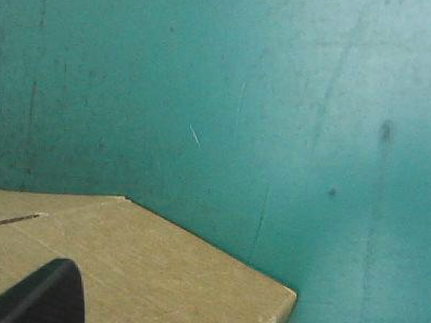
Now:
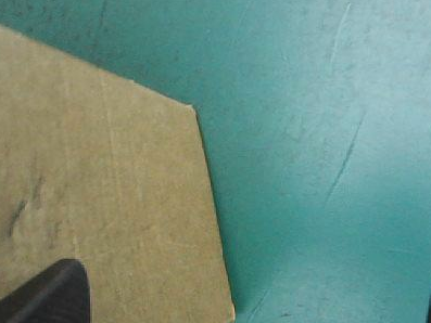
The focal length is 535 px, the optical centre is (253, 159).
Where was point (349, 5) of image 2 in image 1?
[243, 85]
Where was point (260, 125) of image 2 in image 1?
[182, 200]
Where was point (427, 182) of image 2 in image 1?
[332, 239]
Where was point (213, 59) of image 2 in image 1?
[133, 143]
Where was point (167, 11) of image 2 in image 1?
[88, 103]
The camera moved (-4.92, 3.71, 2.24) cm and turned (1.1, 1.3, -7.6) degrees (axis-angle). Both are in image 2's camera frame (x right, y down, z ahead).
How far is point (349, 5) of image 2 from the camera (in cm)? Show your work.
Same point in image 1: (243, 85)
Lens distortion: small
Corrected for the turn = (243, 85) rotated by (-1.1, -1.3, 7.6) degrees = (240, 94)
Disparity in x = 240 - 349 = -109 px
Pixels from centre = 240 - 253 = -13 px
Depth = (focal length * move right - pixels from centre * move ahead) / disparity = (535 * (-4.92) - (-13) * 2.24) / (-109) = (-2632.2 - (-29.12)) / (-109) = -2603.08 / (-109) = 23.9 cm
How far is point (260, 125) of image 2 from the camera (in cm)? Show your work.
Same point in image 1: (182, 200)
Lens distortion: small
Corrected for the turn = (182, 200) rotated by (-1.1, -1.3, 7.6) degrees = (164, 200)
Disparity in x = 164 - 260 = -96 px
Pixels from centre = 164 - 253 = -89 px
Depth = (focal length * move right - pixels from centre * move ahead) / disparity = (535 * (-4.92) - (-89) * 2.24) / (-96) = (-2632.2 - (-199.36)) / (-96) = -2432.84 / (-96) = 25.3 cm
